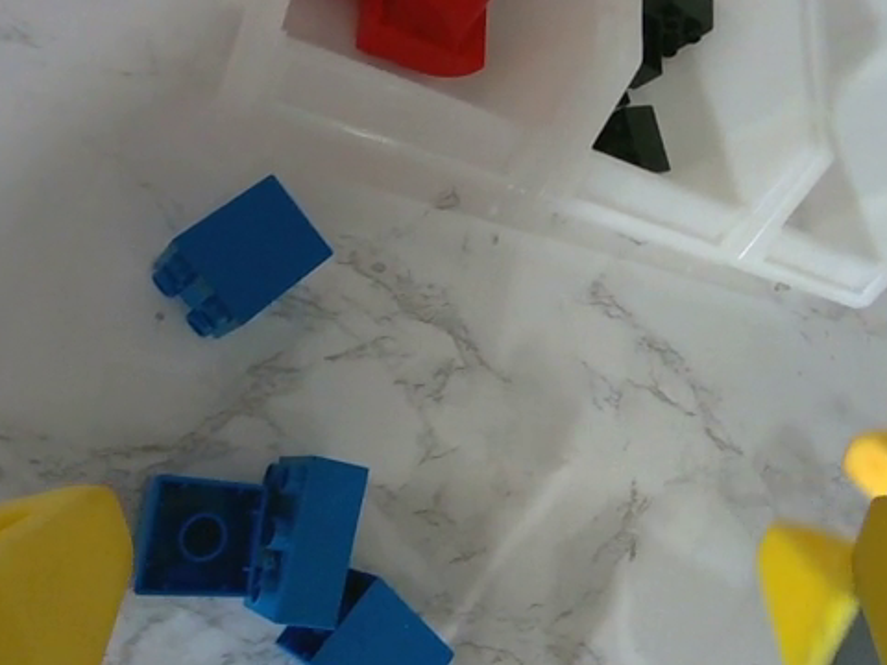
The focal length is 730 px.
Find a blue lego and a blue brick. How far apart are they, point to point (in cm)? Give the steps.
Blue lego: at (257, 246), depth ≈ 21.9 cm
Blue brick: at (196, 532), depth ≈ 20.4 cm
Gap in the image plane ≈ 8.3 cm
Depth gap = 21.9 - 20.4 = 1.5 cm
Total distance = √(gap in the image plane² + depth gap²) = √(8.3² + 1.5²) = 8.4 cm
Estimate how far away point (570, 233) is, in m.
0.334
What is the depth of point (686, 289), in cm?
37.2
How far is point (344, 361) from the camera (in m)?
0.262
